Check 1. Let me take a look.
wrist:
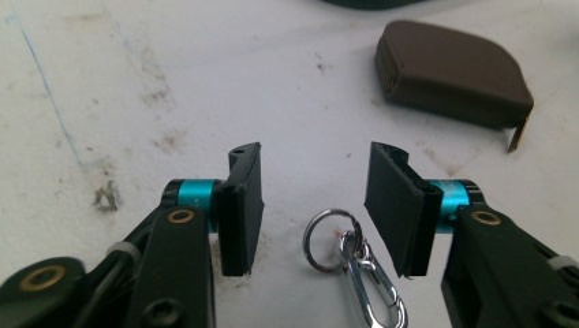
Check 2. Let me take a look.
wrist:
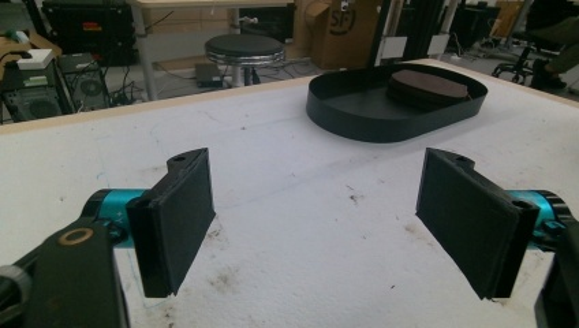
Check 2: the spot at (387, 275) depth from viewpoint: 19.3cm
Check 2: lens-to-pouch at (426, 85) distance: 42.8cm
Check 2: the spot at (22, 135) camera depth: 30.2cm
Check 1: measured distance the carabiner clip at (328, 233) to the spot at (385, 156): 6.7cm
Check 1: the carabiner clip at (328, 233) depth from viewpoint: 15.2cm
